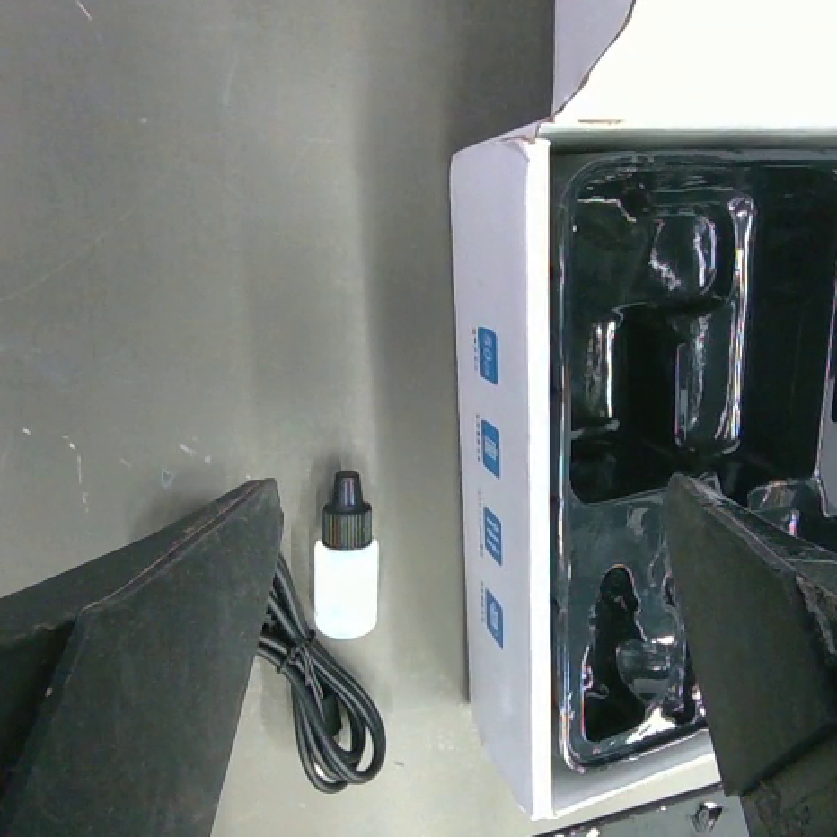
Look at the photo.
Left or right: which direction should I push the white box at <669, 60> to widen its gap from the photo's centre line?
right

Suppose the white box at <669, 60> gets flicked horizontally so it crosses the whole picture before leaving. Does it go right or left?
left

